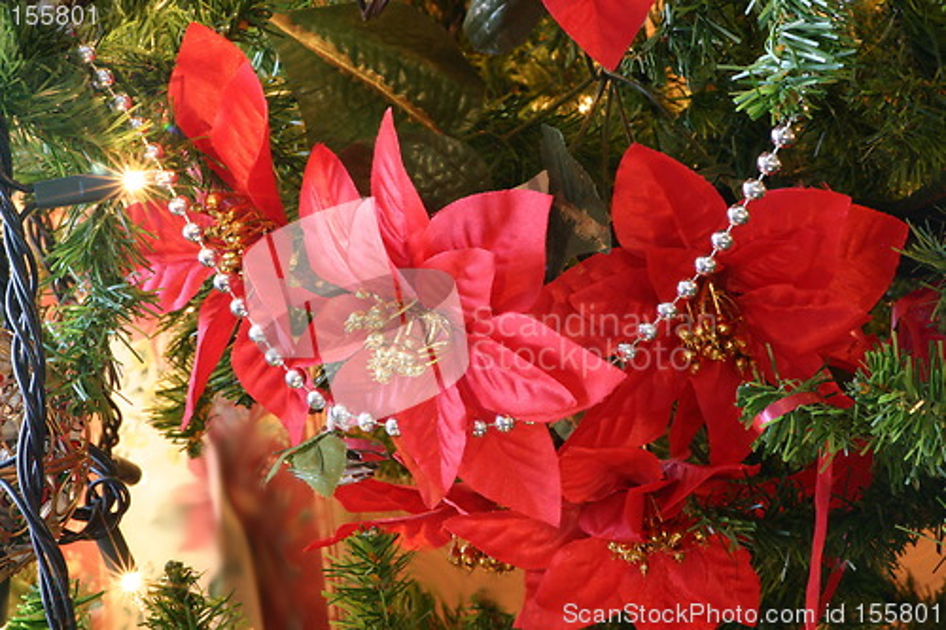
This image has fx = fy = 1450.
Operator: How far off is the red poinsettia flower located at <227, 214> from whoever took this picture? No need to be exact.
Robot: 627 mm
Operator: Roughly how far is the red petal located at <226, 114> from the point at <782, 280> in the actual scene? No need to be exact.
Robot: 242 mm
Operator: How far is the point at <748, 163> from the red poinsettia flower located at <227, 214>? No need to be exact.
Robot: 251 mm
